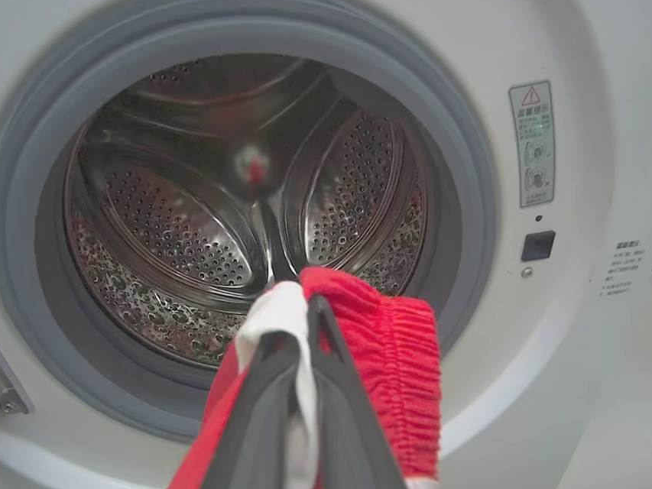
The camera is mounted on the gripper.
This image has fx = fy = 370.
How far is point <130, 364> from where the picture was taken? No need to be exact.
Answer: Its depth is about 0.26 meters.
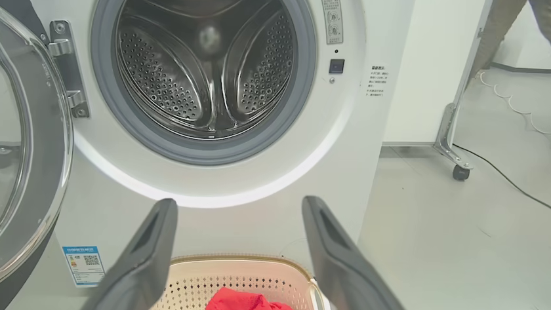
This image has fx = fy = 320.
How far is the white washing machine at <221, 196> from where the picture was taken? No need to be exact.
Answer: Its depth is about 0.53 meters.
